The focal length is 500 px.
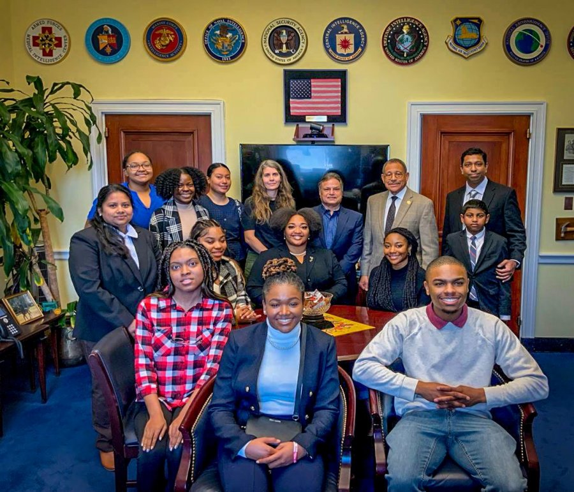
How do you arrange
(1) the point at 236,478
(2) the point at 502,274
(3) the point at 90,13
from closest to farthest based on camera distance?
(1) the point at 236,478 < (2) the point at 502,274 < (3) the point at 90,13

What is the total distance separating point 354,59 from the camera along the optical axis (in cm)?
418

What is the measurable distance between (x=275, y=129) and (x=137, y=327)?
2587mm

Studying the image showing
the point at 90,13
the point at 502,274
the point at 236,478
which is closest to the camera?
the point at 236,478

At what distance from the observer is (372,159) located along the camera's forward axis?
417 centimetres

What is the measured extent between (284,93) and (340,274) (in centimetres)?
183

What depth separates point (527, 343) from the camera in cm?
439

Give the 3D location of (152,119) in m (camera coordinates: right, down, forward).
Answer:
(-1.14, -1.07, 4.25)

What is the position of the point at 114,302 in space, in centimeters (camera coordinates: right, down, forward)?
(-86, 28, 252)

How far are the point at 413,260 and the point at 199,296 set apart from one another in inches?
52.5

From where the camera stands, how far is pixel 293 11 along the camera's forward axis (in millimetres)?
4129

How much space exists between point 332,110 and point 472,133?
1.21m

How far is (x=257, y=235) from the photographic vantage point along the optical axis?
3506mm

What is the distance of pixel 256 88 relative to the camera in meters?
4.21

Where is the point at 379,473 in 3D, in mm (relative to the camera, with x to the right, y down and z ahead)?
(315, 779, 1723)

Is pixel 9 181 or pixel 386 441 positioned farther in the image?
pixel 9 181

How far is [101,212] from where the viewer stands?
2.57 meters

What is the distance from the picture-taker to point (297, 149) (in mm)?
4156

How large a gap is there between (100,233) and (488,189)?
2.51 metres

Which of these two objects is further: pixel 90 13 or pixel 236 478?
pixel 90 13

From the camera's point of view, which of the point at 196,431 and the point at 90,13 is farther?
the point at 90,13

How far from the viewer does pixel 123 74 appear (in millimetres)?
4172

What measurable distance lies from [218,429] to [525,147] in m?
3.69
